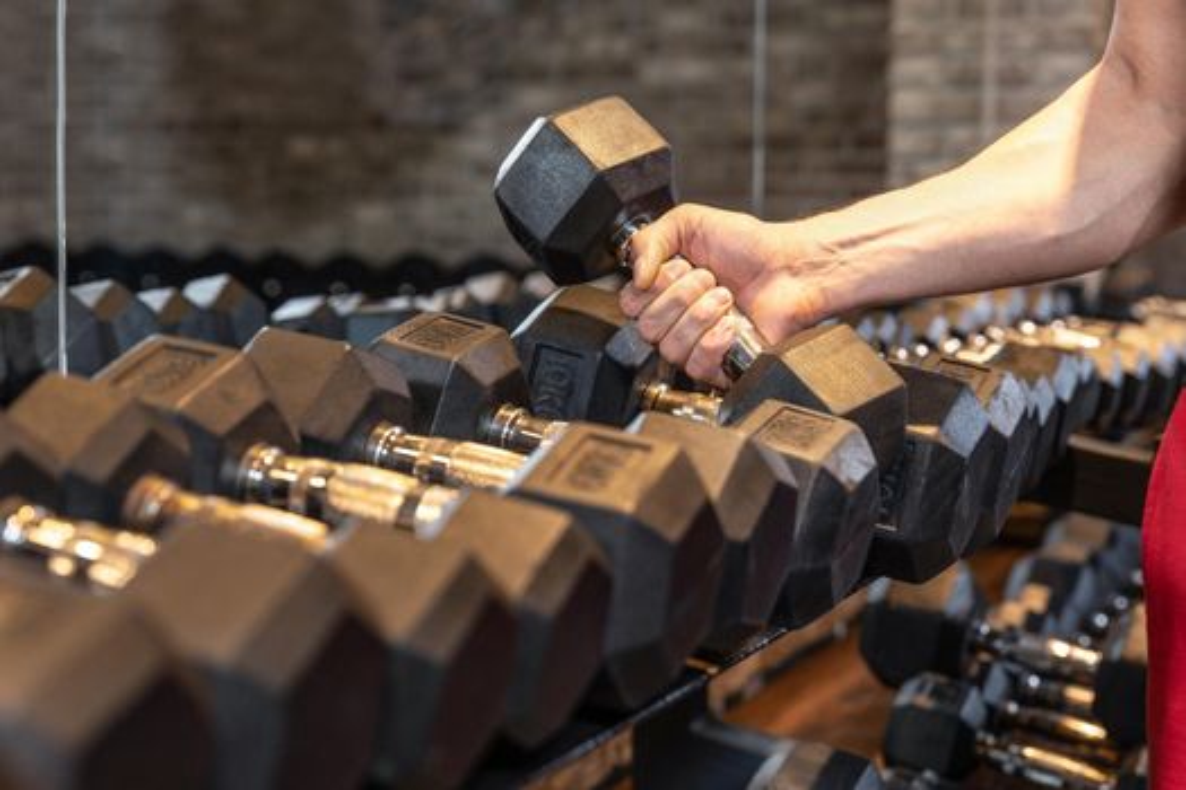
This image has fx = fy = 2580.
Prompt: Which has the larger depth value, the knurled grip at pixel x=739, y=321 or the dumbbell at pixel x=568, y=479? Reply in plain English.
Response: That would be the knurled grip.

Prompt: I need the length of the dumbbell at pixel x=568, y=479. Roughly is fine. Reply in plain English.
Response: Around 0.3 meters long.

